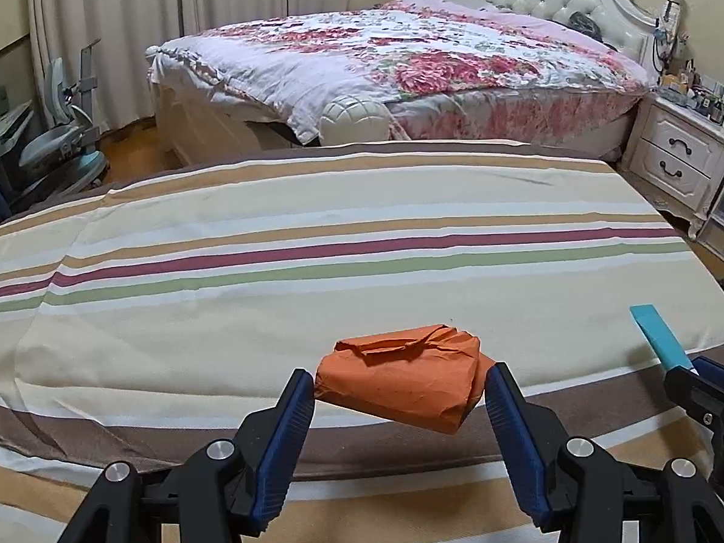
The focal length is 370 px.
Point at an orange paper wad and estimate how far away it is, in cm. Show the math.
Location: (422, 375)
Edge pixels: (391, 420), (416, 328)
Size in pixels = √((416 - 391)² + (420 - 328)²) = 95 px
Physical size ≈ 3.0 cm
Distance = focal length × physical size / size in pixels = 370 × 3.0 / 95 = 11.7 cm
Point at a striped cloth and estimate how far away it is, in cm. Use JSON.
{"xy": [125, 323], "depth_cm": 18.1}
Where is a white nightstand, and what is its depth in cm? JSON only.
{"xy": [679, 155], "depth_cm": 129.3}
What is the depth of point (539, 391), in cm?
17.2
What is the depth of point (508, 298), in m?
0.214
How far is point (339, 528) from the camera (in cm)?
12.3
